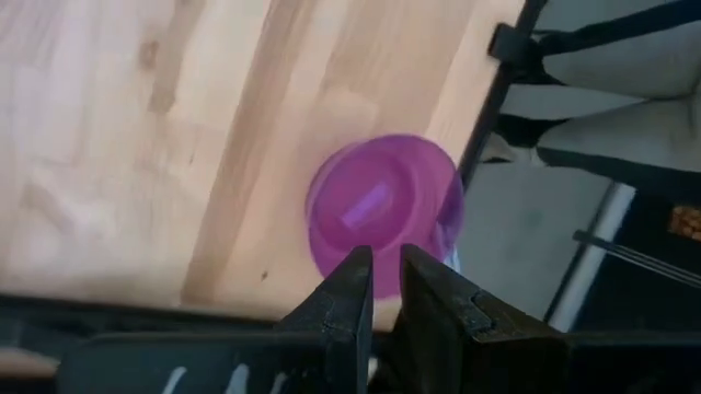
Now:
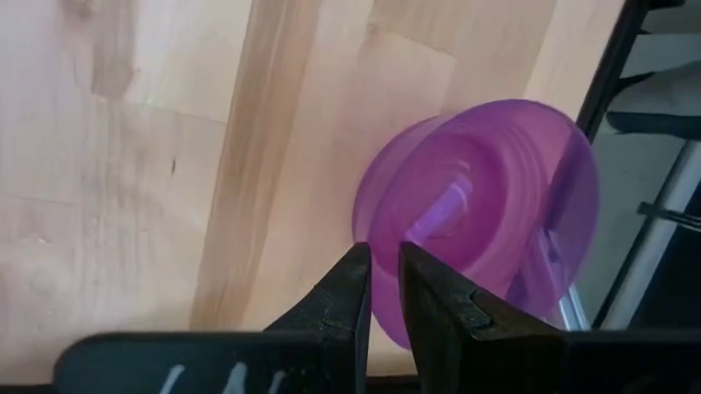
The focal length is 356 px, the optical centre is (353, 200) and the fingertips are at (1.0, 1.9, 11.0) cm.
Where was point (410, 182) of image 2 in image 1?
[345, 182]
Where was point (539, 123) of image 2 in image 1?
[433, 156]
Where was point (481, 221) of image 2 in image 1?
[396, 215]
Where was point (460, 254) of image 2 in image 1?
[379, 235]
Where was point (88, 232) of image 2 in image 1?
[131, 197]
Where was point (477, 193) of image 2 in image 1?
[393, 194]
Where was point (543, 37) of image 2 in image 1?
[438, 98]
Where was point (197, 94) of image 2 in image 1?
[211, 116]
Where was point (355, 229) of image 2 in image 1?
[306, 212]
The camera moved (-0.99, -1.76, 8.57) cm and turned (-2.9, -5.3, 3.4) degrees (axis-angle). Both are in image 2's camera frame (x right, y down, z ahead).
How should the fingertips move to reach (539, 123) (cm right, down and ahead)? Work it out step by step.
In image 1: (433, 156)
Lens distortion: small
With the camera's turn undone = (433, 156) rotated by (2.9, 5.3, -3.4) degrees = (466, 130)
Disparity in x = 466 - 539 = -73 px
Pixels from centre = 466 - 353 = 113 px
Depth = (focal length * move right - pixels from centre * move ahead) / disparity = (356 * (-0.99) - 113 * 8.57) / (-73) = (-352.44 - 968.41) / (-73) = -1320.85 / (-73) = 18.1 cm
Right of the camera ~ 9.6 cm
Down from the camera ~ -4.0 cm
From the fingertips = (right, down, depth) - fingertips = (9.6, -4.0, 18.1) - (1.0, 1.9, 11.0) = (8.6, -5.9, 7.1) cm
Would the fingertips close on that exact spot? no
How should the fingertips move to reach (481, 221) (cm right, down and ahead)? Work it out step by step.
In image 1: (396, 215)
Lens distortion: small
With the camera's turn undone = (396, 215) rotated by (2.9, 5.3, -3.4) degrees = (430, 193)
Disparity in x = 430 - 481 = -51 px
Pixels from centre = 430 - 353 = 77 px
Depth = (focal length * move right - pixels from centre * move ahead) / disparity = (356 * (-0.99) - 77 * 8.57) / (-51) = (-352.44 - 659.89) / (-51) = -1012.33 / (-51) = 19.8 cm
Right of the camera = (x - centre x) * depth / focal length = (481 - 353) * 19.8 / 356 = 7.1 cm
Down from the camera = (y - centre y) * depth / focal length = (221 - 200) * 19.8 / 356 = 1.2 cm
From the fingertips = (right, down, depth) - fingertips = (7.1, 1.2, 19.8) - (1.0, 1.9, 11.0) = (6.1, -0.7, 8.8) cm
Would the fingertips close on that exact spot? no
